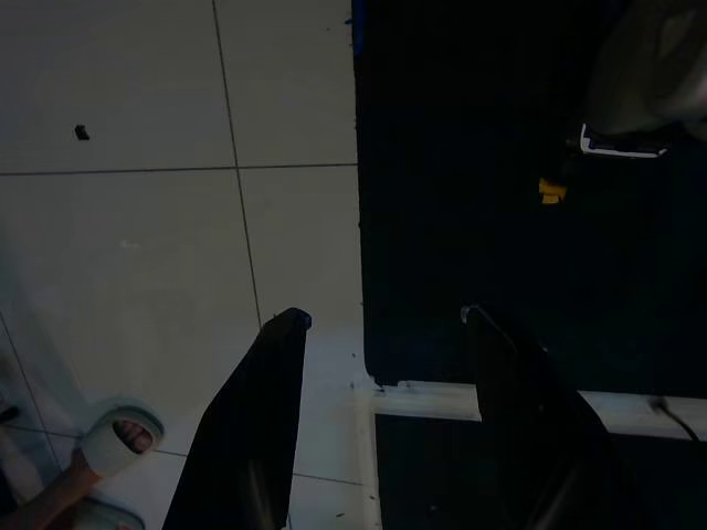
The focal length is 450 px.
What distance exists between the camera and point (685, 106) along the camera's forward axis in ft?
0.726

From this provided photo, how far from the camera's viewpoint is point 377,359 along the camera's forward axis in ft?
1.714

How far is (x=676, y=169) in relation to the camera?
1.203 feet

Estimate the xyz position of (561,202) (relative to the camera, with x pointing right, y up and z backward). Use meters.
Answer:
(0.184, 0.055, -0.403)

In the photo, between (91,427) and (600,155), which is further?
(91,427)

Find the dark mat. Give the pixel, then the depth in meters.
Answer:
(519, 167), 0.401 meters

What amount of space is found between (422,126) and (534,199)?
121mm

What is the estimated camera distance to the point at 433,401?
1.730ft

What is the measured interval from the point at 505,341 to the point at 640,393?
46.2 cm

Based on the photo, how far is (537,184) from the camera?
40.3cm

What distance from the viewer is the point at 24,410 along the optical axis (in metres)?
0.823

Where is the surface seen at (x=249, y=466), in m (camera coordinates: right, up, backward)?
(-0.016, -0.030, -0.066)

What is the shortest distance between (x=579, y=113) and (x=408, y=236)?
0.186 m

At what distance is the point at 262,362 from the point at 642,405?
50.3 cm

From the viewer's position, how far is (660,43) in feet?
0.792

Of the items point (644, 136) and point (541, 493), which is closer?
point (541, 493)

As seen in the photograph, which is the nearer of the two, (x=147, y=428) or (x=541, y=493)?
(x=541, y=493)

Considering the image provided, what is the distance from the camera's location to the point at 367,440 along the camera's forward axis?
58.6cm
